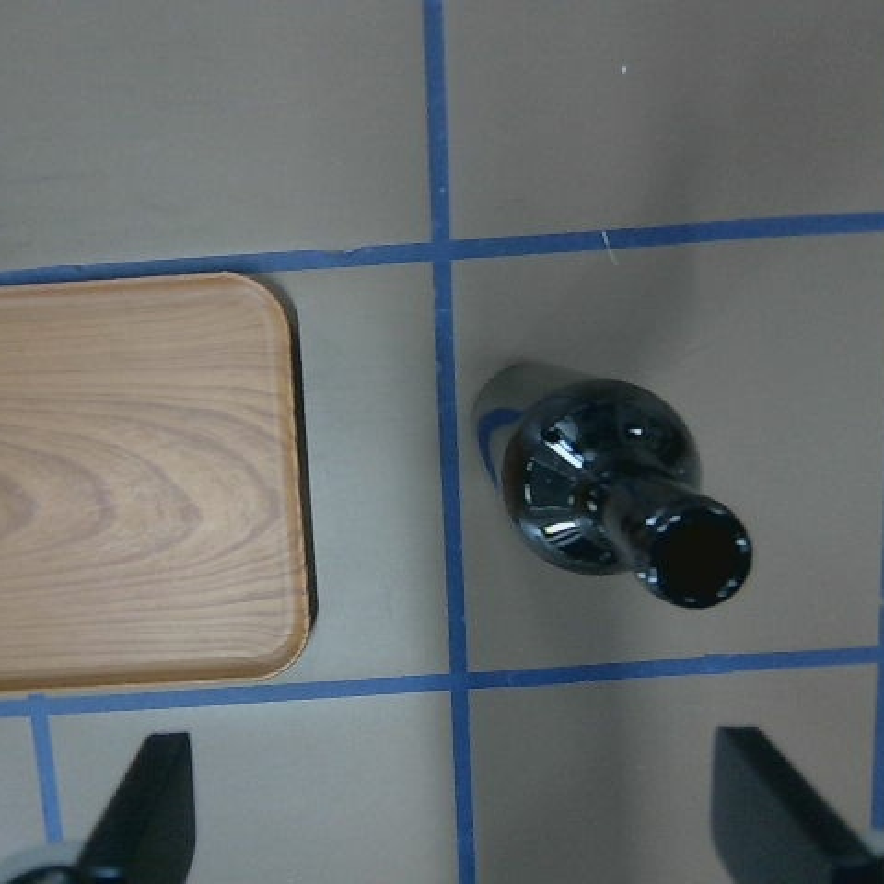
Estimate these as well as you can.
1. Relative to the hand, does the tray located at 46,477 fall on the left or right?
Should be left.
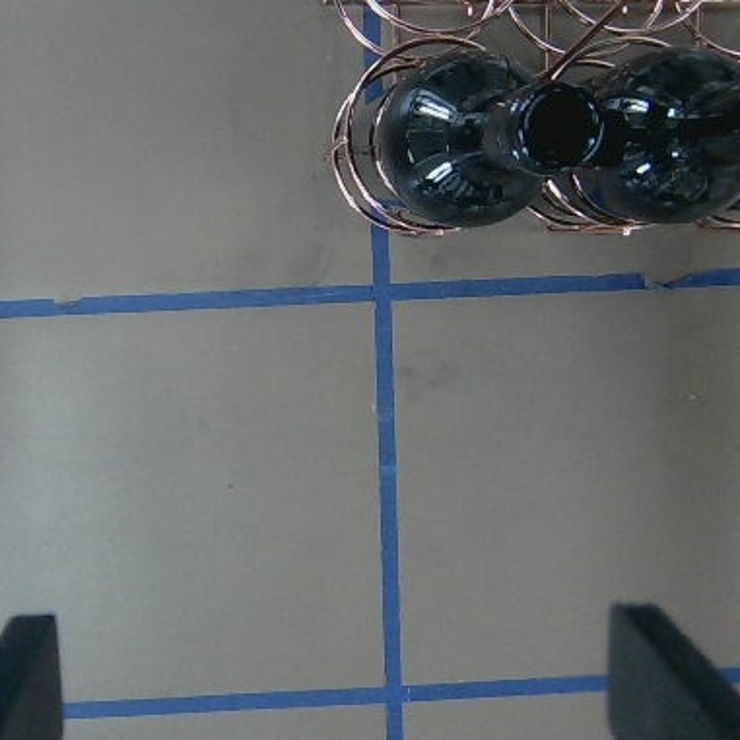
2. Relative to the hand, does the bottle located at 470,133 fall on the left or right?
Should be right.
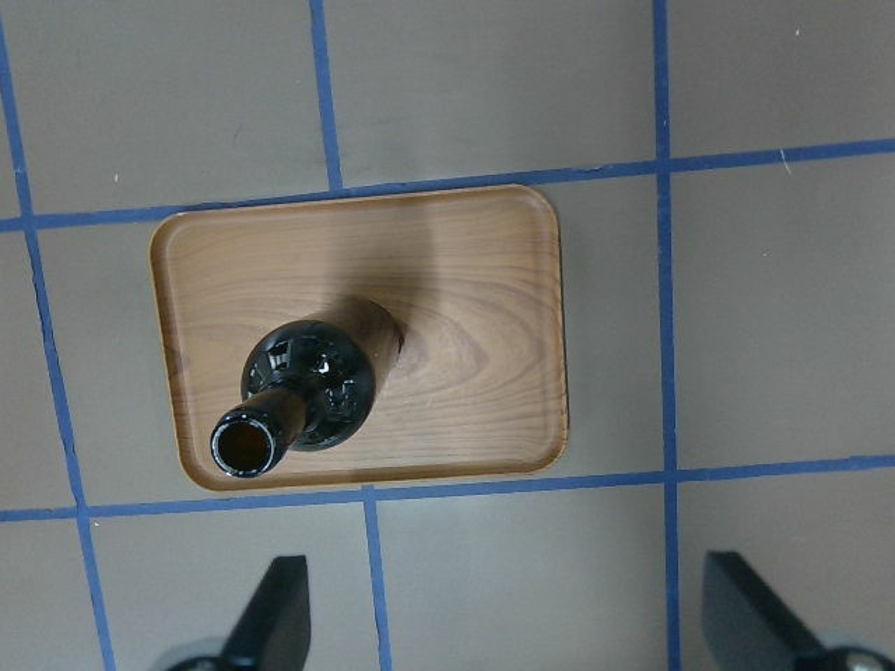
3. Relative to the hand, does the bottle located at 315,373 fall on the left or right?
Should be left.
